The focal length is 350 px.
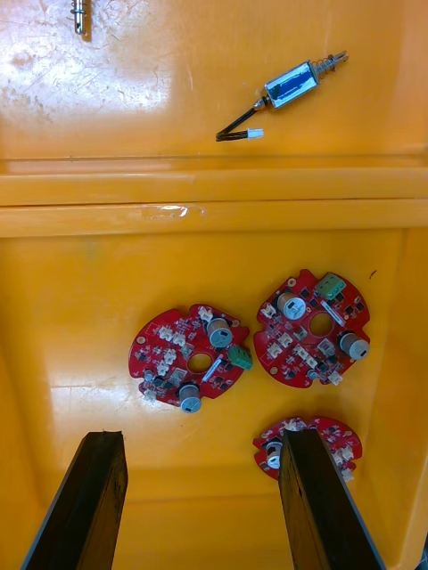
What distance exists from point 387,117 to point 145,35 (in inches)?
6.22

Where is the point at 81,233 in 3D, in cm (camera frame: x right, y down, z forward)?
(-6.2, -2.1, 17.6)

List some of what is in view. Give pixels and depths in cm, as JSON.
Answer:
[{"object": "circuit boards", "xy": [294, 343], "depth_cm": 26.4}]

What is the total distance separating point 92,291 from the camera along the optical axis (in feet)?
0.835

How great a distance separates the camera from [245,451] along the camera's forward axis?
1.019 feet

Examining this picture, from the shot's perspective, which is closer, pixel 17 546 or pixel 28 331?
pixel 28 331

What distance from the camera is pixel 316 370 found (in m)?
0.270

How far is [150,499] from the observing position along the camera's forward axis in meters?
0.326

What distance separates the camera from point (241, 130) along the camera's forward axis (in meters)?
0.221

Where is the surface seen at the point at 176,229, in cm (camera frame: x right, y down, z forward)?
(-1.5, -2.4, 17.6)

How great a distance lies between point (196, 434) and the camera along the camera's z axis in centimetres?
30.2

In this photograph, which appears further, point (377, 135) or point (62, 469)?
point (62, 469)

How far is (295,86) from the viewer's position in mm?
203

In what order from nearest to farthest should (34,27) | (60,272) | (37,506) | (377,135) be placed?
1. (34,27)
2. (377,135)
3. (60,272)
4. (37,506)

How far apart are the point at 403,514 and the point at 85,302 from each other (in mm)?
291

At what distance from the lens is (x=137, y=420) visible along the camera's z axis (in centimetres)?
29.6

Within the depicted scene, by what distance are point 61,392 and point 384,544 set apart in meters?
0.297

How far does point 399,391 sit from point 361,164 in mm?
172
